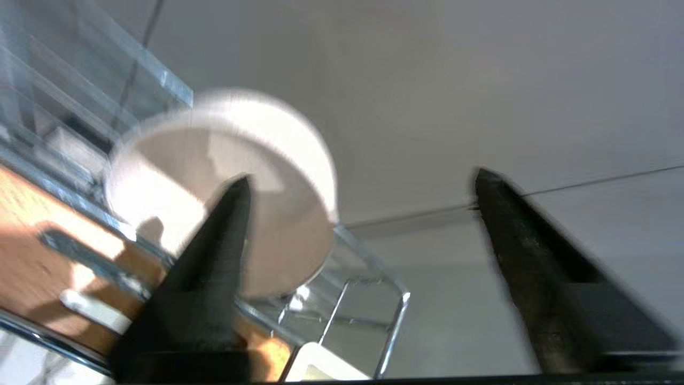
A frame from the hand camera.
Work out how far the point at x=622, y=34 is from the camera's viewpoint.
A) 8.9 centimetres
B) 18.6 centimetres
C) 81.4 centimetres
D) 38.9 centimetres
B
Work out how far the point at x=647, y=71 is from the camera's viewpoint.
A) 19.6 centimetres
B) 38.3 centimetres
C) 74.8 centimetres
A
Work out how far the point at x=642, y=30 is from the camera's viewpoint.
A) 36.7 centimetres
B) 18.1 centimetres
B
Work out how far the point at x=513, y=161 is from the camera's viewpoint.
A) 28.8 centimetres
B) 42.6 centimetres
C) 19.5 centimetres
A
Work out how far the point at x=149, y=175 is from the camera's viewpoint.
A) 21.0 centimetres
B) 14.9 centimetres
A
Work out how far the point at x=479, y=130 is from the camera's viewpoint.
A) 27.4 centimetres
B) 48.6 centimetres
A
